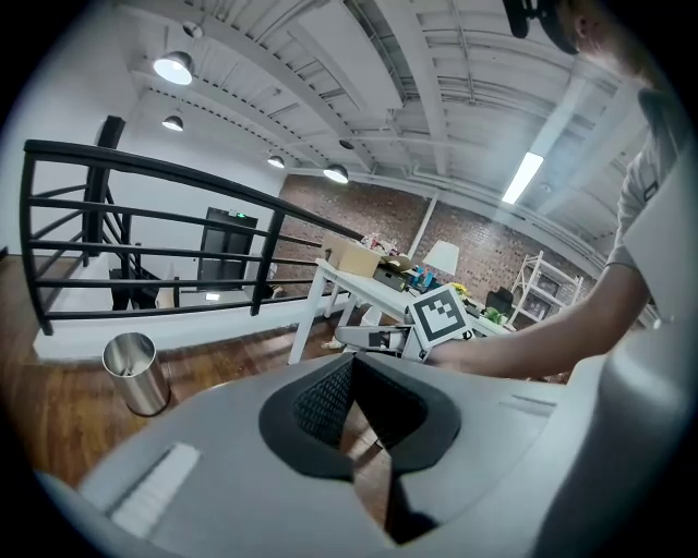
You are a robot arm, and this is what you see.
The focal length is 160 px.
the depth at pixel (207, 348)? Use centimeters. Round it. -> roughly 81 cm
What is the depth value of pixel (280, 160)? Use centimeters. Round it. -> roughly 411 cm
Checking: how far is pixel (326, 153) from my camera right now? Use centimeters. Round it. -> roughly 436 cm
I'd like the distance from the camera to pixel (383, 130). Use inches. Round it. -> roughly 87 in
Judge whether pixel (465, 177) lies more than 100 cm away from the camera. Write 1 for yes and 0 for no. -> 1
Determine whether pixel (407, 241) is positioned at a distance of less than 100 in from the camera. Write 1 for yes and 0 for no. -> 0
